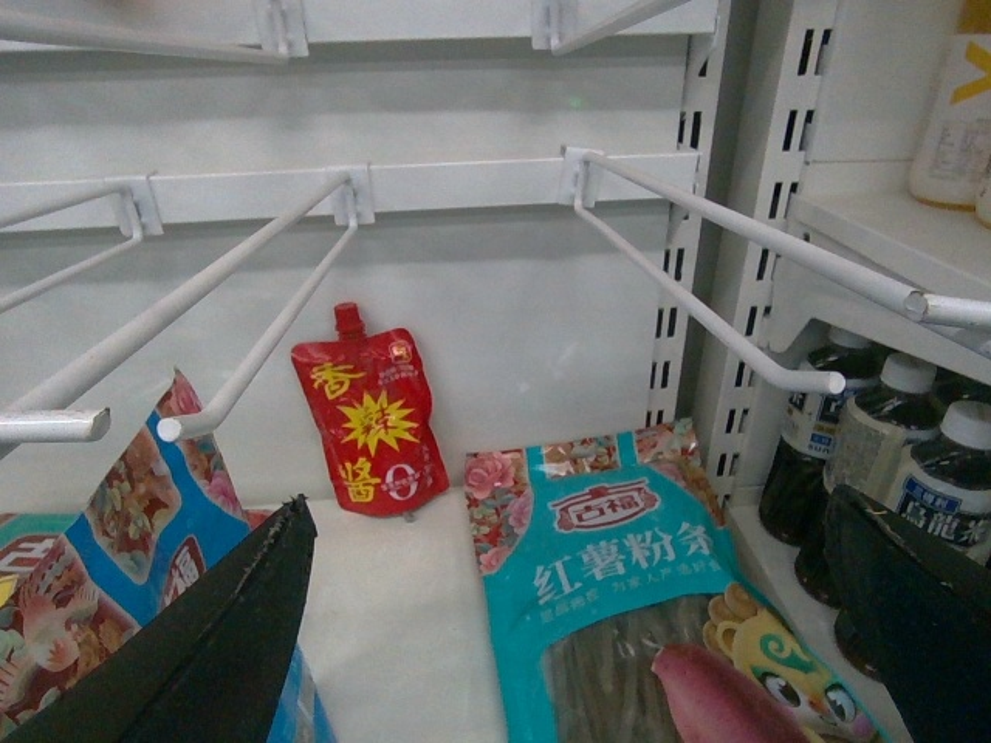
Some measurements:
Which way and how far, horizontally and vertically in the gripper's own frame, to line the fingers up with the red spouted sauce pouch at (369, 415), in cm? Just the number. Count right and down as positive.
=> -11.6, +19.4
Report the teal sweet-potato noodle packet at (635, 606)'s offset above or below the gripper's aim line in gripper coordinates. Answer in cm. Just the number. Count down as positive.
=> +23.3
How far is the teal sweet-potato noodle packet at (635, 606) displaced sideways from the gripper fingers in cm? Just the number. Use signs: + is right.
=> +6.8
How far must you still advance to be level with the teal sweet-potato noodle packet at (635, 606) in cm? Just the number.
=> 17.9
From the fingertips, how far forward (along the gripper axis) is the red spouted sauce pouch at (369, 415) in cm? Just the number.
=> 33.0
